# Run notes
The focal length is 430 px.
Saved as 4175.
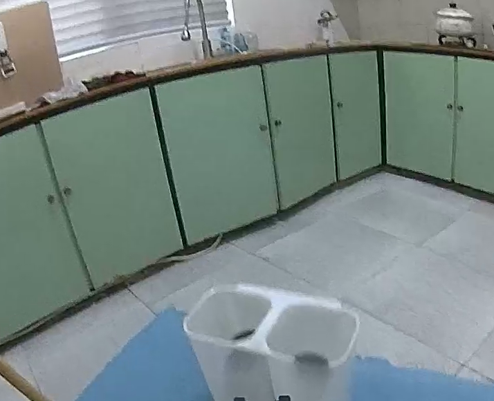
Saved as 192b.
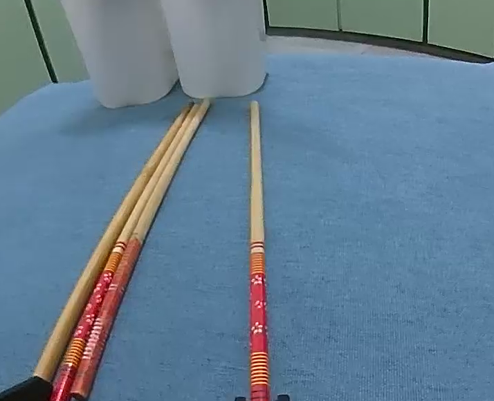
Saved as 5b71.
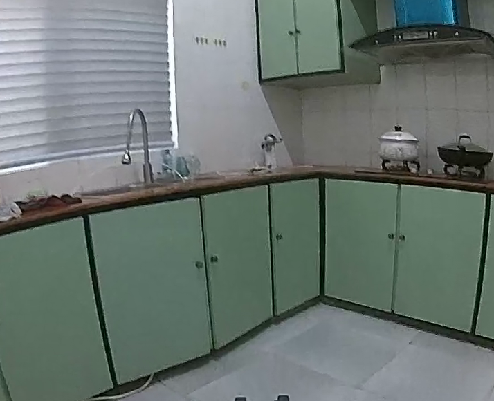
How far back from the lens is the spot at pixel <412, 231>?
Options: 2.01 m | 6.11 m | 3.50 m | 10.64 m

2.01 m

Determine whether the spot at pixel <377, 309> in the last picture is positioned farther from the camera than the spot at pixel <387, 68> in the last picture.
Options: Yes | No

No

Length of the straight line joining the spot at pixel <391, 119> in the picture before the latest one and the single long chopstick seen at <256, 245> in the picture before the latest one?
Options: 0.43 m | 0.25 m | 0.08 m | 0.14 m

0.14 m

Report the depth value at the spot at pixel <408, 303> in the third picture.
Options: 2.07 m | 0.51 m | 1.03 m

2.07 m

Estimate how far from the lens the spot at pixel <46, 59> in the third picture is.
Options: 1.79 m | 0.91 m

1.79 m

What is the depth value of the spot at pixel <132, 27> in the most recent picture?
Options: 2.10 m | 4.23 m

2.10 m

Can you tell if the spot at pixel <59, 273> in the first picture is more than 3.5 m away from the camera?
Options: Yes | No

No

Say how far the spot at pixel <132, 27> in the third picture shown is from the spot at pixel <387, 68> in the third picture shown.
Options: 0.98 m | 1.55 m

1.55 m

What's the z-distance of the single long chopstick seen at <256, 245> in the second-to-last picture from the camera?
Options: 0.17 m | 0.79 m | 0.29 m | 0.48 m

0.17 m

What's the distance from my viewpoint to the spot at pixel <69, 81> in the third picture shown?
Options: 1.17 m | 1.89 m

1.89 m

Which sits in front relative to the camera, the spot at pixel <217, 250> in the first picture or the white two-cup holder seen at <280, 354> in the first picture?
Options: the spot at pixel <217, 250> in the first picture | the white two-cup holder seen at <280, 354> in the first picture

the white two-cup holder seen at <280, 354> in the first picture

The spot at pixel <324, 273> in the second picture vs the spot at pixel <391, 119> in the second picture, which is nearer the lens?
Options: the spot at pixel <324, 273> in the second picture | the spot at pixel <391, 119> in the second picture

the spot at pixel <324, 273> in the second picture

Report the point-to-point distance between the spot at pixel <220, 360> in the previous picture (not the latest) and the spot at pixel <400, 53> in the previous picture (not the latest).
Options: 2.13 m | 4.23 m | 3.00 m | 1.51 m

2.13 m

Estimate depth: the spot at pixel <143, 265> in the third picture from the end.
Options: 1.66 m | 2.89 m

1.66 m

